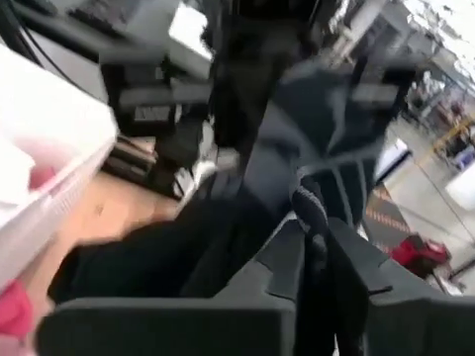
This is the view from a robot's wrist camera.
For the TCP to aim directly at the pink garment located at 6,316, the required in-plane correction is 0.32 m to the left and 0.22 m down.
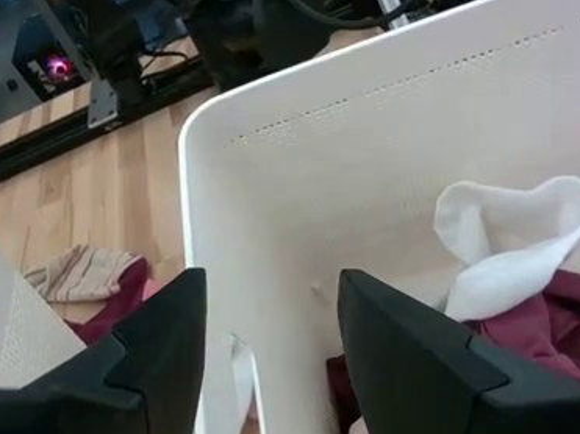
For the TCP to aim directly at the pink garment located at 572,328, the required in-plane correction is 0.14 m to the right and 0.07 m down.
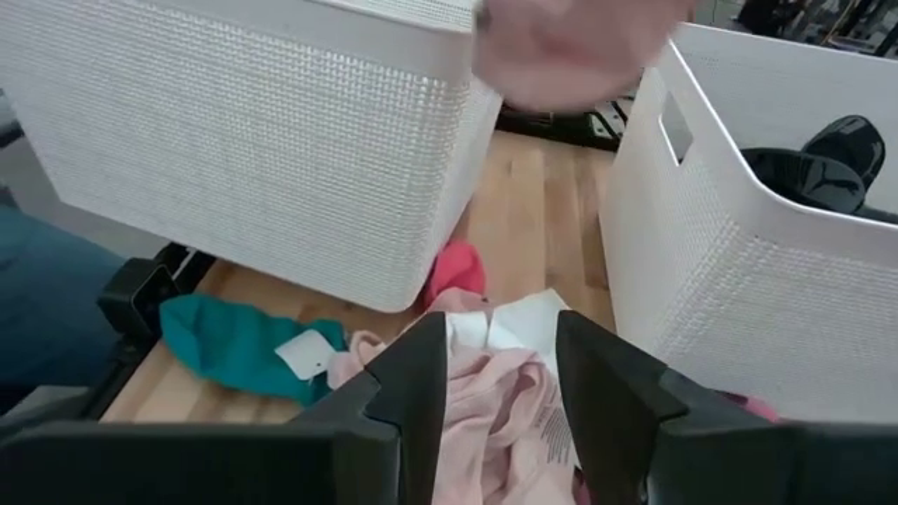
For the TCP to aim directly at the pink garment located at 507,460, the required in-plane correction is 0.02 m to the right and 0.18 m down.
